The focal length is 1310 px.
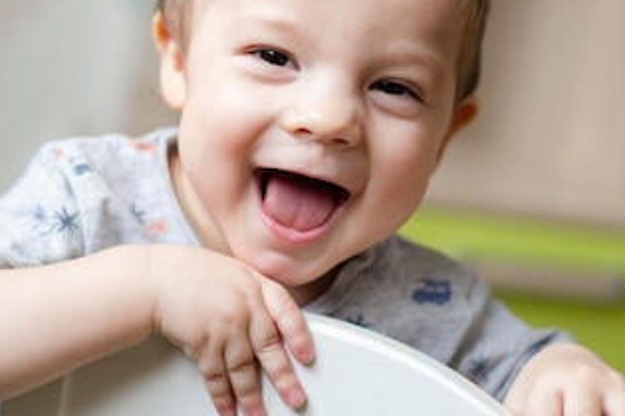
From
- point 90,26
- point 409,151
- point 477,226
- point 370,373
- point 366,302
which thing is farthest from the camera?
point 90,26

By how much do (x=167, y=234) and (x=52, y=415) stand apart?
220mm

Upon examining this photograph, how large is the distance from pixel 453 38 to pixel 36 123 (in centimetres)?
116

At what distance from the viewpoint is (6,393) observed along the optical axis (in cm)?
61

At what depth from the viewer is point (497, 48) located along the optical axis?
1919 millimetres

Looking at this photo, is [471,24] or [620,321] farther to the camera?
[620,321]

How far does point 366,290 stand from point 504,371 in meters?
0.10

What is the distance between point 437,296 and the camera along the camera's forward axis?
0.85 meters

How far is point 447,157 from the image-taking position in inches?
70.5

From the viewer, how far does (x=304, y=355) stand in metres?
0.58

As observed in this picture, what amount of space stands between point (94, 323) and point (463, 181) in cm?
100

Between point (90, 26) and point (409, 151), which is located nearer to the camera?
point (409, 151)

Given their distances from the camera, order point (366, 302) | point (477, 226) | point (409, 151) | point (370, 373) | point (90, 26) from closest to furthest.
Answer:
1. point (370, 373)
2. point (409, 151)
3. point (366, 302)
4. point (477, 226)
5. point (90, 26)

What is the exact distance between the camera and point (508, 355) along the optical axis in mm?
827

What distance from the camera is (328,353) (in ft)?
1.90

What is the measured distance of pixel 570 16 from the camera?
5.95ft

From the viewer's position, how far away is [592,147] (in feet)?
5.75

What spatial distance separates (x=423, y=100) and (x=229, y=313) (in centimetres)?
19

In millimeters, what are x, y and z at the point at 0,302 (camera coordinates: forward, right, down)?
(611, -145, 44)

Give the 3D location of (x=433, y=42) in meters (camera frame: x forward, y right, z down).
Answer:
(0.70, 0.06, -0.09)

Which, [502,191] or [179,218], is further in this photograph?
[502,191]

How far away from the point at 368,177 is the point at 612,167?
1.07 metres

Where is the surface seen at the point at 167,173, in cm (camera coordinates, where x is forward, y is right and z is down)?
(83, -9, -2)
